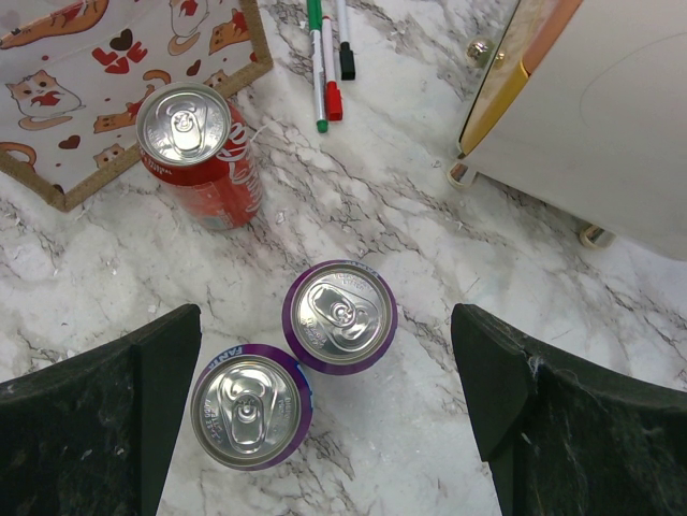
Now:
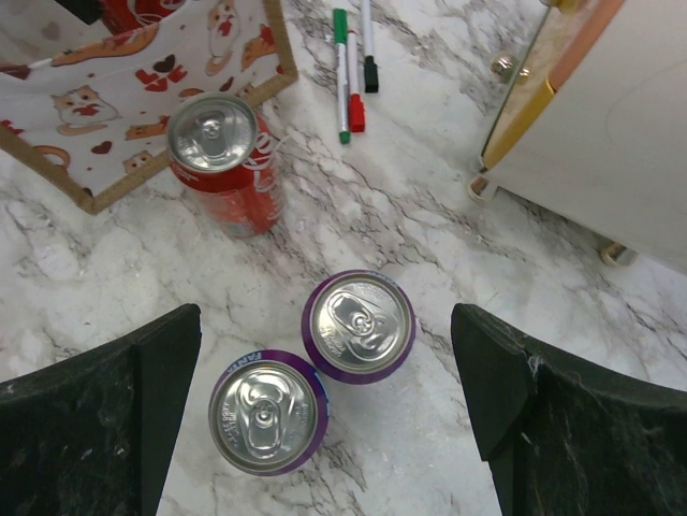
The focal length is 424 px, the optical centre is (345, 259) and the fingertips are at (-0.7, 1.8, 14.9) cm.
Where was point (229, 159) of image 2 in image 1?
[202, 151]
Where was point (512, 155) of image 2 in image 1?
[489, 140]
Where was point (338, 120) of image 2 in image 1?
[315, 109]
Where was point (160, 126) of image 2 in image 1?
[128, 115]
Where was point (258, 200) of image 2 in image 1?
[235, 192]
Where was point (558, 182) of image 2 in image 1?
[535, 166]
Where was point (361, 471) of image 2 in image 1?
[348, 460]
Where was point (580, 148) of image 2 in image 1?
[555, 132]
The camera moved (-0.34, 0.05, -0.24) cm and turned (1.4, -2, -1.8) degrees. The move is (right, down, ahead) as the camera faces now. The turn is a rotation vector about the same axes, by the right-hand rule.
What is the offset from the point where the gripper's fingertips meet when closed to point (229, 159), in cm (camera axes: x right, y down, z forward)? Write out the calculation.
Match in image 1: (202, 151)
Lens distortion: small
Corrected for the turn = (202, 151) rotated by (-1.4, 2, 1.8) degrees = (222, 159)
Disparity in x = 222 - 229 = -7 px, too small to triangulate
Estimated depth: about 24.6 cm
Right of the camera = (x - centre x) * depth / focal length = (229 - 345) * 24.6 / 424 = -6.7 cm
Down from the camera = (y - centre y) * depth / focal length = (159 - 259) * 24.6 / 424 = -5.8 cm
Offset = (right, down, depth) - fingertips = (-6.7, -5.8, 24.6) - (-0.7, 1.8, 14.9) = (-6.0, -7.6, 9.7) cm
Is that point where the fingertips would close? no
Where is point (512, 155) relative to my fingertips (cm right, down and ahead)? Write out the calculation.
Match in image 1: (489, 140)
Lens distortion: small
Corrected for the turn = (489, 140) rotated by (-1.4, 2, 1.8) degrees = (508, 154)
Disparity in x = 508 - 512 = -4 px, too small to triangulate
Estimated depth: about 24.0 cm
Right of the camera = (x - centre x) * depth / focal length = (512 - 345) * 24.0 / 424 = 9.5 cm
Down from the camera = (y - centre y) * depth / focal length = (155 - 259) * 24.0 / 424 = -5.9 cm
Offset = (right, down, depth) - fingertips = (9.5, -5.9, 24.0) - (-0.7, 1.8, 14.9) = (10.2, -7.7, 9.1) cm
Is that point where the fingertips would close? no
